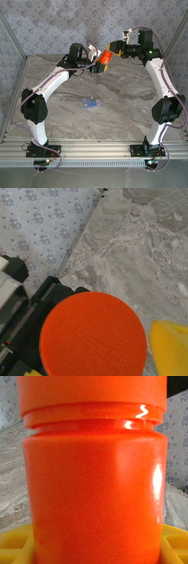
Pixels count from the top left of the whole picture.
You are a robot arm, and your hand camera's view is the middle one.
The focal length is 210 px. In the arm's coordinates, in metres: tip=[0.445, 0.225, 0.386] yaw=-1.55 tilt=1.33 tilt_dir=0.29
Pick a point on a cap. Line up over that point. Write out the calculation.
Cap: at (93, 338)
Where the gripper would land: (83, 337)
Gap right in the image ≈ 0.003 m
Gap up in the image ≈ 0.000 m
Image right, in the arm's axes = (cos(yaw), sin(yaw)) = (cos(-1.55), sin(-1.55)) = (0.021, -1.000)
Image up, in the arm's axes = (-sin(yaw), cos(yaw)) = (1.000, 0.021)
Move = gap right · image right + gap up · image up = 0.003 · (0.021, -1.000) + 0.000 · (1.000, 0.021) = (0.000, -0.003) m
Goal = tip + move = (0.445, 0.225) + (0.000, -0.003) = (0.445, 0.222) m
Distance to move = √(0.000² + (-0.003)²) = 0.003 m
Already lined up (within 0.02 m)? 0.003 < 0.02, so yes
